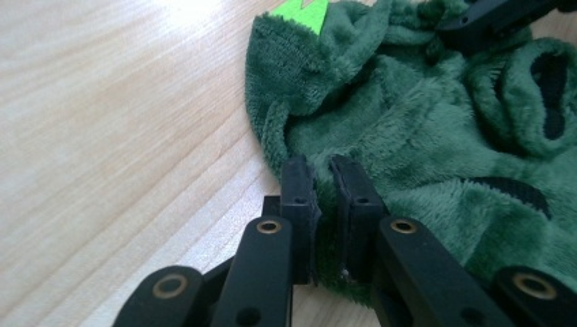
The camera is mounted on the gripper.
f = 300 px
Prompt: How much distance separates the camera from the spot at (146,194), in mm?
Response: The depth is 122 mm.

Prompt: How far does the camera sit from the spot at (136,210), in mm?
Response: Estimated at 119 mm.

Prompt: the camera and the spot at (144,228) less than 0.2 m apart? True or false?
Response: True.

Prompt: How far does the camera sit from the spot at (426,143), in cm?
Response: Around 9.9 cm.

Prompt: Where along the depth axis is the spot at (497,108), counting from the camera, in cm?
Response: Maybe 11.3 cm.

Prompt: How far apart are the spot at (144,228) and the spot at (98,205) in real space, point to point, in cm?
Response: It's about 2.2 cm.

